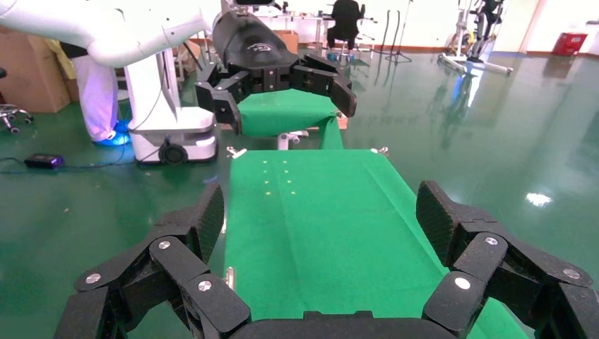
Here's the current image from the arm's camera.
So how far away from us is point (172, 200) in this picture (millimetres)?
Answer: 1665
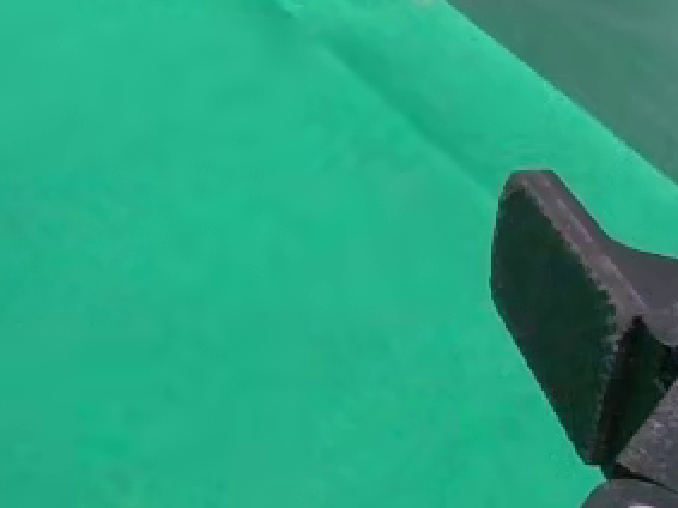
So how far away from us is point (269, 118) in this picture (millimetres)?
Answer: 611
